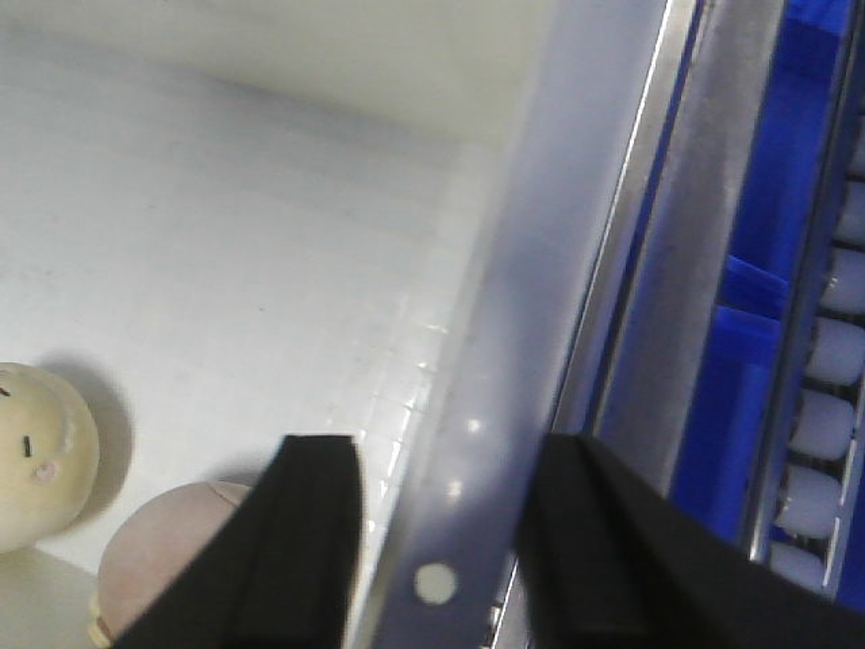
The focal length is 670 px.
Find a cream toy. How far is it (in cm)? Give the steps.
Position in the image: (41, 453)
Endpoints: (50, 372), (50, 536)
Apparent size = 536 - 372 = 164 px
Actual size ~ 7.1 cm
Depth = focal length * actual size / apparent size = 670 * 7.1 / 164 = 29.0 cm
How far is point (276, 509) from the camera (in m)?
0.090
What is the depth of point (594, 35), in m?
0.098
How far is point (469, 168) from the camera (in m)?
0.318
